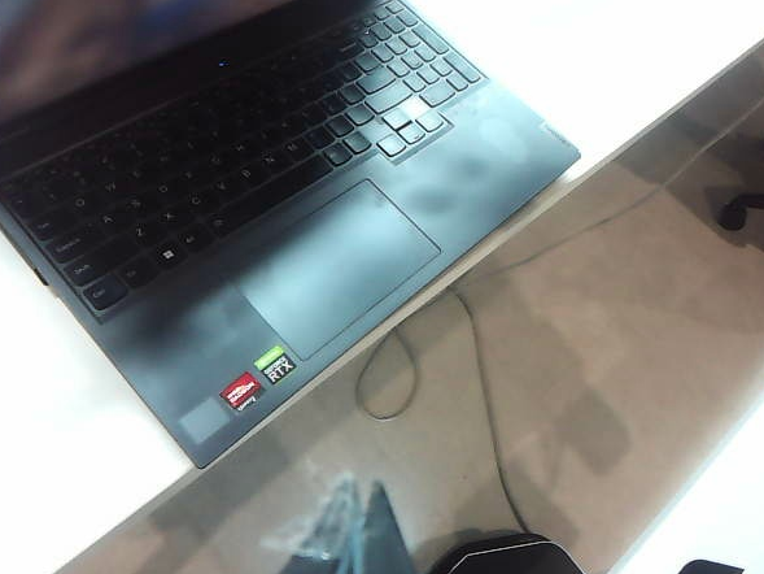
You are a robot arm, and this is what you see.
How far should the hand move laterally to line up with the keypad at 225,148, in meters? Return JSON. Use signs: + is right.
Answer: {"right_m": -0.123}
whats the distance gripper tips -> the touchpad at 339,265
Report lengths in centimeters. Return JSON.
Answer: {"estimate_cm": 28.4}
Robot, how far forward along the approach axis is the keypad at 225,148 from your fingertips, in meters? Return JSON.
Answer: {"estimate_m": 0.319}
